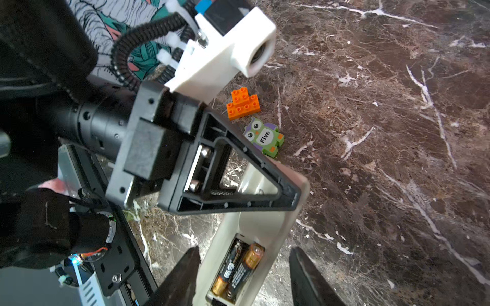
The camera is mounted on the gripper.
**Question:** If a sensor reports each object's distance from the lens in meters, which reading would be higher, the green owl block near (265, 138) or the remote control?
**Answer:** the green owl block

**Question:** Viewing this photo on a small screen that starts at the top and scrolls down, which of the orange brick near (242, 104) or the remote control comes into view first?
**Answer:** the orange brick

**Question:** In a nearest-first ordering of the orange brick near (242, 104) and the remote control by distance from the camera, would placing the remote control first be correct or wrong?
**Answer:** correct

